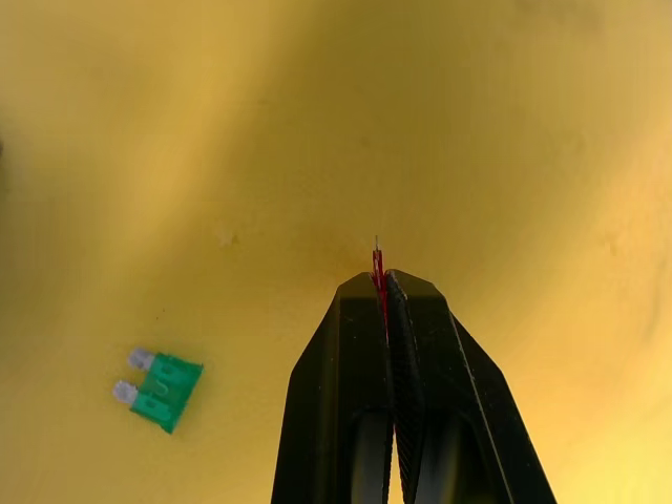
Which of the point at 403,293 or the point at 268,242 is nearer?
the point at 403,293

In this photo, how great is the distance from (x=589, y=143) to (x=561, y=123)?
1.2 cm

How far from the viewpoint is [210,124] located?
101 mm

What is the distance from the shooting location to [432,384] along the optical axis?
0.200 ft

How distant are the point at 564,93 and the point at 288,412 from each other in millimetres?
116

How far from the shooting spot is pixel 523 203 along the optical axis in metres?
0.117

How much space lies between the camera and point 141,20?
0.096m

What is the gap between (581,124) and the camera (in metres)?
0.119

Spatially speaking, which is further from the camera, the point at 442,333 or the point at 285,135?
the point at 285,135

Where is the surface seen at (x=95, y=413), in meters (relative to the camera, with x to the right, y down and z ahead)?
(-0.061, 0.043, 0.103)

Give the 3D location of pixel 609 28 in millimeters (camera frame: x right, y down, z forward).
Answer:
(82, -64, 118)

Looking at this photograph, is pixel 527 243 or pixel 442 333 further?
pixel 527 243

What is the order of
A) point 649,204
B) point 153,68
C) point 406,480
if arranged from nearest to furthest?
1. point 406,480
2. point 153,68
3. point 649,204

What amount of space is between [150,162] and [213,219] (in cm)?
2.0

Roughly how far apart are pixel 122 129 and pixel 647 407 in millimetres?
176

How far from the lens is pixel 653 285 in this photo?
0.422 feet

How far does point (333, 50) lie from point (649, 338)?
133mm

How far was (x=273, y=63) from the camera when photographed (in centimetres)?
10.2

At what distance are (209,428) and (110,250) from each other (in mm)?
52

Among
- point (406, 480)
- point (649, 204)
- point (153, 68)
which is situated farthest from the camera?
point (649, 204)

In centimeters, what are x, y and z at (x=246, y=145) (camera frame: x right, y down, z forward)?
(-2.1, -2.5, 10.3)

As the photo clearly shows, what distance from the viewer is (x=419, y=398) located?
0.060 m

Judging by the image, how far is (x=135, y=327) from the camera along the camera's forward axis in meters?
0.103
